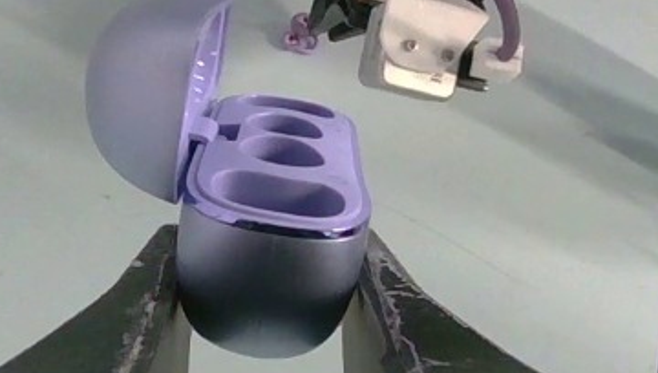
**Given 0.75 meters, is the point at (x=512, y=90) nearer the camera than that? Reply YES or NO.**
YES

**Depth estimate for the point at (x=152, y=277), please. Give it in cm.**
Around 10.8 centimeters.

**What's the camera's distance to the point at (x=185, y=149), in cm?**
Looks like 11.1 centimeters.

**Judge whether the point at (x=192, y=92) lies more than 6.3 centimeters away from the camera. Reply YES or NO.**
YES

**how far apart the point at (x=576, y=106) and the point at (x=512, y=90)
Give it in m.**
Roughly 0.054 meters.

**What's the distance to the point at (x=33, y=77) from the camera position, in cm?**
Estimated at 45.3 centimeters.

